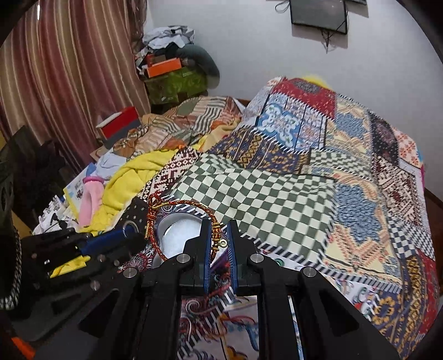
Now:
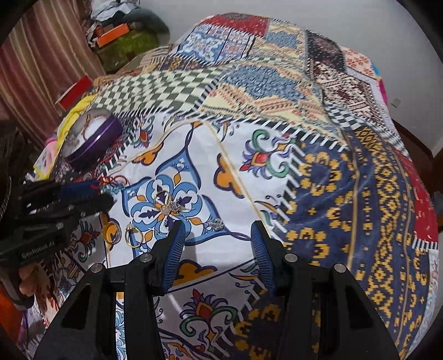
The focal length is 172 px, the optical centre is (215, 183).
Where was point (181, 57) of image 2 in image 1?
[262, 136]
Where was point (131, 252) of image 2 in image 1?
out of view
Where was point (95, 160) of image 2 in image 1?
hidden
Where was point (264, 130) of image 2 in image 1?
[365, 287]
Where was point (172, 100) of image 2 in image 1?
[299, 244]
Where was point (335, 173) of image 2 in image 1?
[391, 309]
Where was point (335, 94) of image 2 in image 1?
[391, 198]
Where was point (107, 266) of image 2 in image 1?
out of view
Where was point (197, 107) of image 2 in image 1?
[321, 257]
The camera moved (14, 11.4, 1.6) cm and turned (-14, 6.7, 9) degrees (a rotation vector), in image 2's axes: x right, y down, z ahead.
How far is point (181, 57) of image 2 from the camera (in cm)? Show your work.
In image 1: (262, 136)
Lens distortion: too large to triangulate
Estimated depth ≈ 37.8 cm
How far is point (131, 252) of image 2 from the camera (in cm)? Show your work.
In image 1: out of view, so can't triangulate
Estimated depth ≈ 13.0 cm
